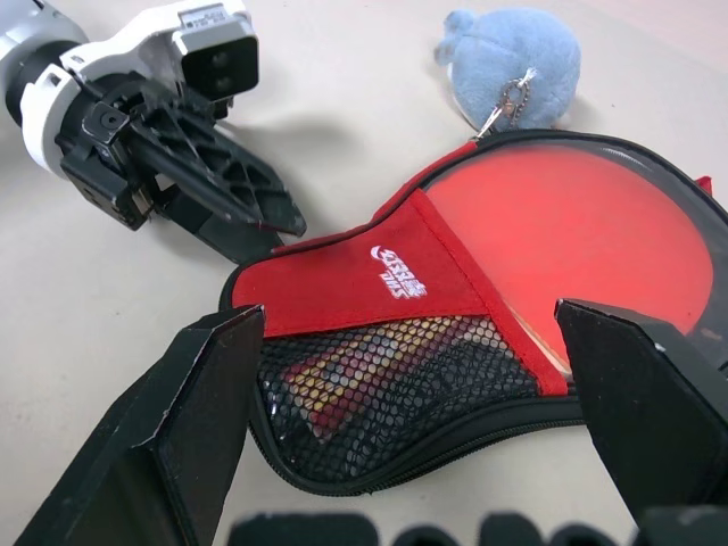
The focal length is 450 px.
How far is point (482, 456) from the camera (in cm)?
17.3
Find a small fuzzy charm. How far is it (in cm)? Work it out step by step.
Position in the image: (512, 59)
Edge pixels: (449, 71), (579, 66)
Size in pixels = sqrt((579 - 449)**2 + (71 - 66)**2) = 130 px
Real size ~ 7.6 cm
Distance = focal length * real size / size in pixels = 450 * 7.6 / 130 = 26.3 cm
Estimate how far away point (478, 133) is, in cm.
27.9
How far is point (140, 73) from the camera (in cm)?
18.5
